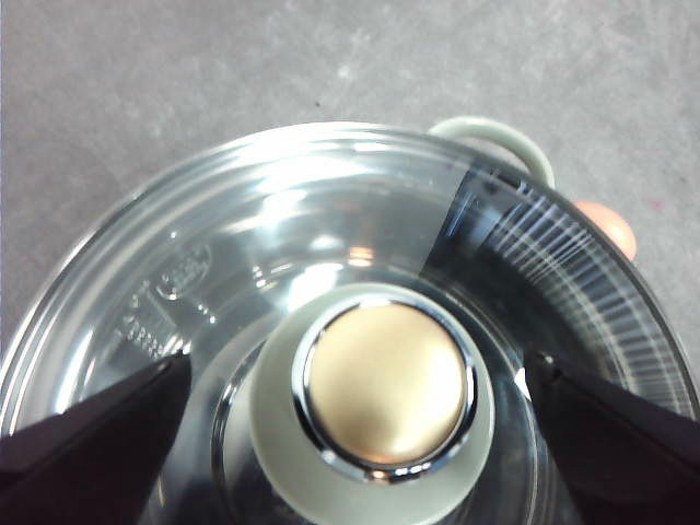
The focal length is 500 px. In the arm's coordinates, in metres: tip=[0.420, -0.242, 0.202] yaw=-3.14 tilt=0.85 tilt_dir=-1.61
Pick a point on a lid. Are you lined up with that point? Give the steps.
Lid: at (246, 241)
Going straight down, the gripper lands at: (357, 363)
Error right in the image ≈ -0.046 m
Error up in the image ≈ 0.072 m
Image right, in the arm's axes = (cos(yaw), sin(yaw)) = (cos(-3.14), sin(-3.14)) = (-1.000, -0.002)
Image up, in the arm's axes = (-sin(yaw), cos(yaw)) = (0.002, -1.000)
Move = error right * image right + error up * image up = -0.046 * (-1.000, -0.002) + 0.072 * (0.002, -1.000) = (0.046, -0.072) m
Target = tip + move = (0.420, -0.242) + (0.046, -0.072) = (0.466, -0.314) m
Distance to move = sqrt(0.046^2 + (-0.072)^2) = 0.085 m
Lined up (within 0.02 m)? 0.085 >= 0.02, so no
